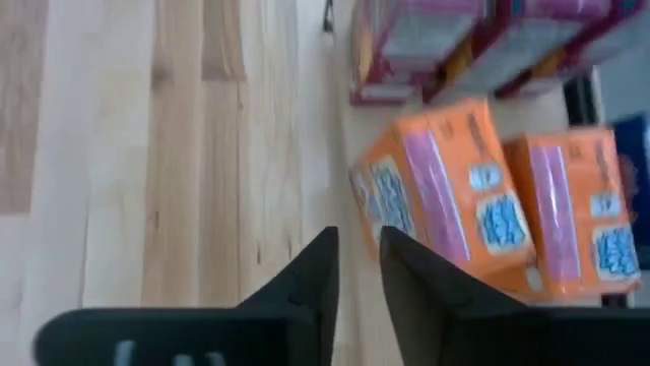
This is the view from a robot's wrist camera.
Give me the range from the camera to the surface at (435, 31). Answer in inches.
6.3 inches, roughly.
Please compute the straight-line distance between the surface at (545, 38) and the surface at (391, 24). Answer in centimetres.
Estimated: 8.9 centimetres.
